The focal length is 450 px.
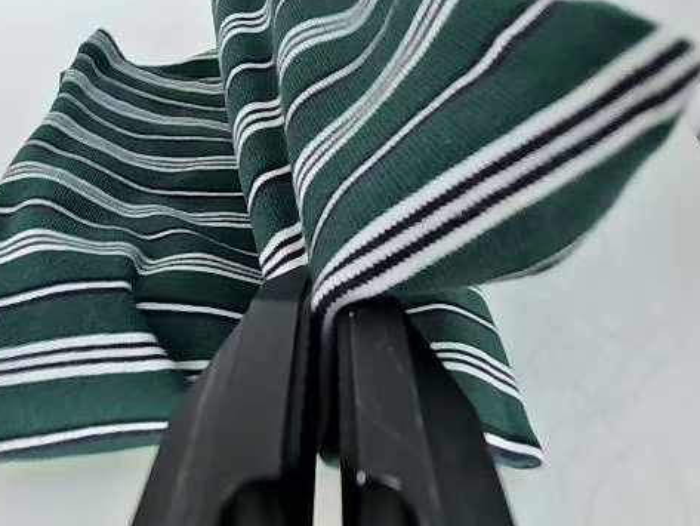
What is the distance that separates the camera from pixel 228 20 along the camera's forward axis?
167 millimetres

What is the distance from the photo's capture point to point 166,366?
5.30 inches

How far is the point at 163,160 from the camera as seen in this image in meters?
0.202

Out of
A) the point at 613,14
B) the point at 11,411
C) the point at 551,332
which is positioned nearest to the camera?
the point at 613,14

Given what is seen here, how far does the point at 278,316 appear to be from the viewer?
0.224 feet

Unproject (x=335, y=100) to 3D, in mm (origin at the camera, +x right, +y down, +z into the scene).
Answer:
(-3, -38, 102)

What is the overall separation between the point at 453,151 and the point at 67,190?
0.554ft

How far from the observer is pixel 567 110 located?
0.063 m

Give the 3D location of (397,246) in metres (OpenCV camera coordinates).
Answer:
(0.007, -0.003, 0.071)

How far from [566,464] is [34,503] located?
17.1 cm

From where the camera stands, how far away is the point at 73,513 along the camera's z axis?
137mm

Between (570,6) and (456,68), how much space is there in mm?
18

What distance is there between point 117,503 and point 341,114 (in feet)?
0.445

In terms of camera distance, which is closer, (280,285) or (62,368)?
(280,285)

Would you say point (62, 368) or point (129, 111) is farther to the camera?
point (129, 111)

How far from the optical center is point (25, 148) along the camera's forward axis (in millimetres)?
187

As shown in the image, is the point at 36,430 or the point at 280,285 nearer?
the point at 280,285

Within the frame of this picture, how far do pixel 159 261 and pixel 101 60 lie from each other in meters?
0.143

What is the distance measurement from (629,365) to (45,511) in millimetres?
211

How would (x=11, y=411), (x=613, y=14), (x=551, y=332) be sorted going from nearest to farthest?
(x=613, y=14), (x=11, y=411), (x=551, y=332)

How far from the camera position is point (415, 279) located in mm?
71

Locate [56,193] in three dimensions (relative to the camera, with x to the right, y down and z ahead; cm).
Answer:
(-11.6, -2.8, 17.5)

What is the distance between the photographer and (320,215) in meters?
0.086
